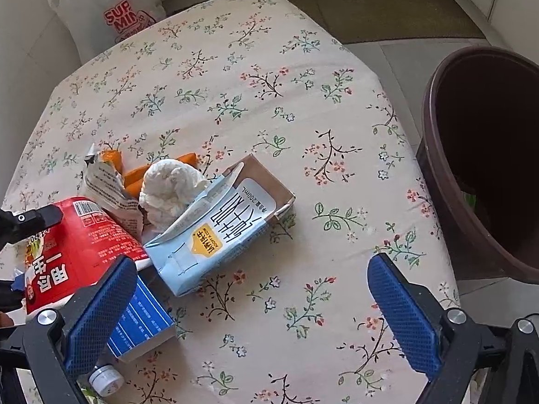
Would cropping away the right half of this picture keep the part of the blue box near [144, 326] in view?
Yes.
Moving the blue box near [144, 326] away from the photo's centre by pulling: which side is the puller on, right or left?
Left.
